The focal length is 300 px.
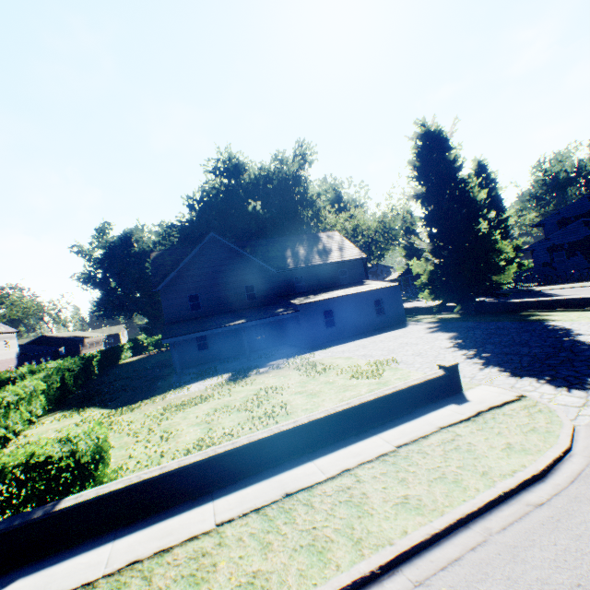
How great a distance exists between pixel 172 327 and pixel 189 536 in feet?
63.4

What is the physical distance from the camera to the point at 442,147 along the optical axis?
75.2 feet

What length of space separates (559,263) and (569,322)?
36216 millimetres

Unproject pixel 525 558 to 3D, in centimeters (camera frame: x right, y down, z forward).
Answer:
(295, 337, 377)

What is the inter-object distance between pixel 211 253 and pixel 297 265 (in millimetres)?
8236

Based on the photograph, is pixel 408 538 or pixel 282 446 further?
pixel 282 446

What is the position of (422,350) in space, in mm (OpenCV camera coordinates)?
(6577, 2873, 15195)

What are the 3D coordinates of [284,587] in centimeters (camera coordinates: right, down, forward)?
(-14, 385, 388)

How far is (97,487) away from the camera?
5961mm

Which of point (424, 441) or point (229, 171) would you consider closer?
point (424, 441)

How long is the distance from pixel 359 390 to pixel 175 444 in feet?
21.6

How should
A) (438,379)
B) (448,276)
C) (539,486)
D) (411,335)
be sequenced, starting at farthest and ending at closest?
(448,276), (411,335), (438,379), (539,486)

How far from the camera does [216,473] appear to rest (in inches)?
259

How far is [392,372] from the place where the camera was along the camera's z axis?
12.5 meters

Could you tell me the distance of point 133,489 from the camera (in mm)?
6023

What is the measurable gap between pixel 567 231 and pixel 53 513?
46.8 metres

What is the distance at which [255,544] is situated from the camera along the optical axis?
4.69m

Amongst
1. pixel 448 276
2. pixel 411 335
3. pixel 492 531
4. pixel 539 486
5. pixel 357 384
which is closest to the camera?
pixel 492 531

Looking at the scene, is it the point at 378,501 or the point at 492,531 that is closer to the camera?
the point at 492,531

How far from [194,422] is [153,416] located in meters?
3.03

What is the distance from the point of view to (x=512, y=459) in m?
5.50

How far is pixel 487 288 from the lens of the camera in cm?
2267

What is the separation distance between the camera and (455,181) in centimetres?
2219
